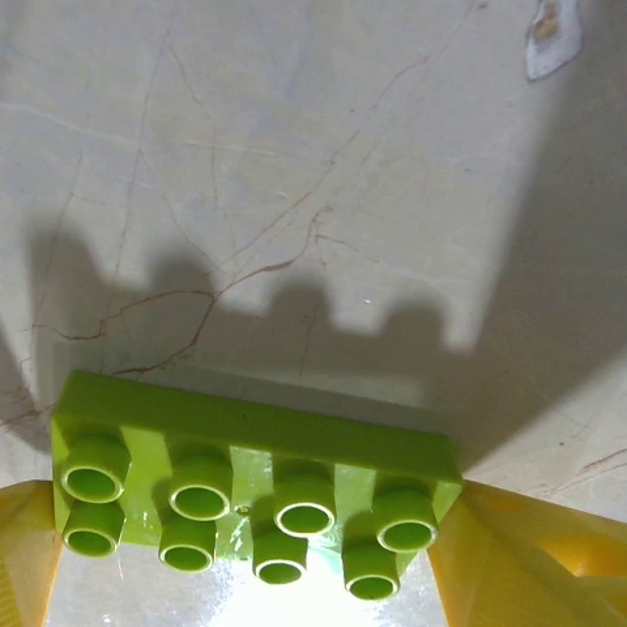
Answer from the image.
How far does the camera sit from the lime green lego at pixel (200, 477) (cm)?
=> 7.6
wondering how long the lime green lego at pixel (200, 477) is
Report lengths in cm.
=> 6.0
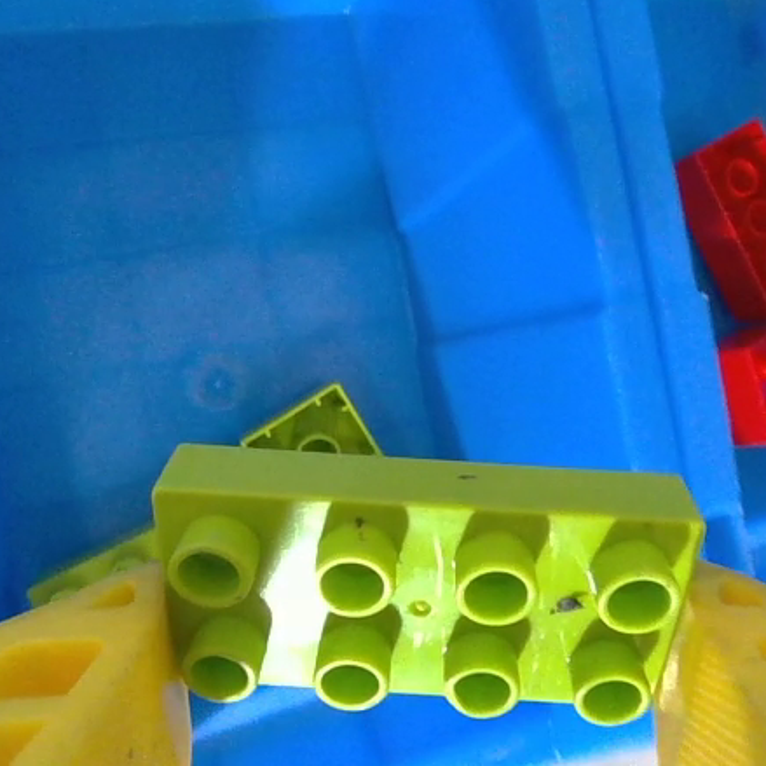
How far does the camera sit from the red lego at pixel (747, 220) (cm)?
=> 23.8
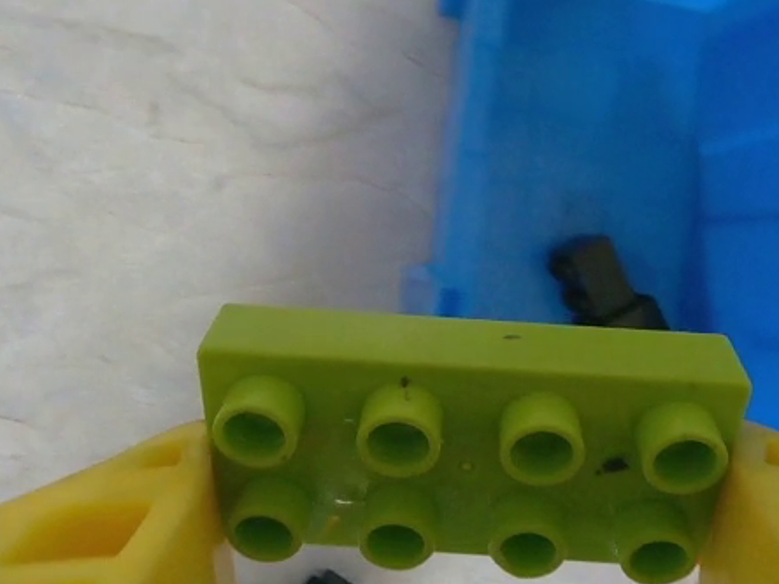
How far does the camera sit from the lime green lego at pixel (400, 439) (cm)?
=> 8.2
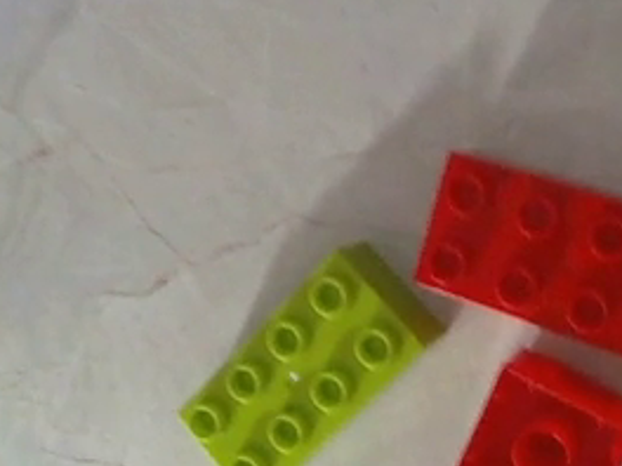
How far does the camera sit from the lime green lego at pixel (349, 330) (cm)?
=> 21.8
